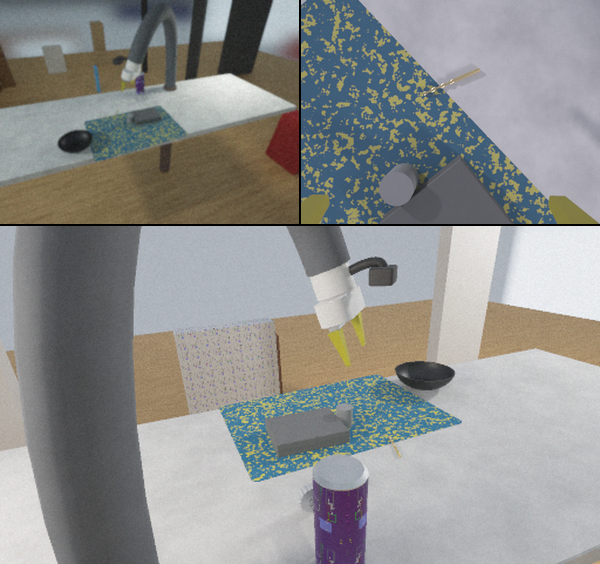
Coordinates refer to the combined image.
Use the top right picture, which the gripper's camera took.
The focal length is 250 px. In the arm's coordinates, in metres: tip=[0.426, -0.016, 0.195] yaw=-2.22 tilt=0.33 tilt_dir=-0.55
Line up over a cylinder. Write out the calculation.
Cylinder: pixel (399, 185)
Spot straight below the gripper: (446, 148)
Error right in the picture ≈ -0.041 m
Error up in the picture ≈ -0.029 m
Picture right, in the arm's axes = (cos(yaw), sin(yaw)) = (cos(-2.22), sin(-2.22)) = (-0.605, -0.797)
Picture up, in the arm's axes = (-sin(yaw), cos(yaw)) = (0.797, -0.605)
Move = error right · picture right + error up · picture up = -0.041 · (-0.605, -0.797) + (-0.029) · (0.797, -0.605) = (0.002, 0.050) m
Goal = tip + move = (0.426, -0.016) + (0.002, 0.050) = (0.428, 0.034) m
Distance to move = √(0.002² + 0.050²) = 0.050 m
Already lined up (within 0.02 m)? 0.050 ≥ 0.02, so no
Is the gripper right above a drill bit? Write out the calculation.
Drill bit: pixel (454, 80)
Spot straight below the gripper: (446, 148)
Error right in the picture ≈ 0.007 m
Error up in the picture ≈ 0.070 m
Picture right, in the arm's axes = (cos(yaw), sin(yaw)) = (cos(-2.22), sin(-2.22)) = (-0.605, -0.797)
Picture up, in the arm's axes = (-sin(yaw), cos(yaw)) = (0.797, -0.605)
Move = error right · picture right + error up · picture up = 0.007 · (-0.605, -0.797) + 0.070 · (0.797, -0.605) = (0.052, -0.048) m
Goal = tip + move = (0.426, -0.016) + (0.052, -0.048) = (0.478, -0.064) m
Distance to move = √(0.052² + (-0.048)²) = 0.071 m
Lined up (within 0.02 m)? 0.071 ≥ 0.02, so no
